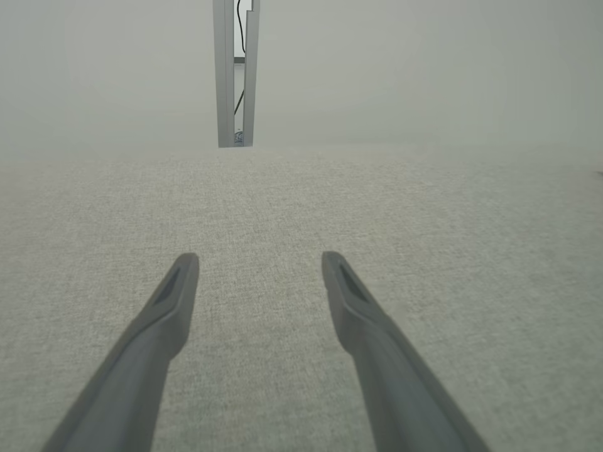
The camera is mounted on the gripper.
* **deeper of point x=46, y=253 and point x=392, y=346:** point x=46, y=253
* **distance point x=46, y=253 to point x=141, y=235 (centimetres):** 5.1
* **closer one (point x=45, y=151, point x=196, y=358):** point x=196, y=358
* **camera range to point x=10, y=99 (centimetres):** 44.0
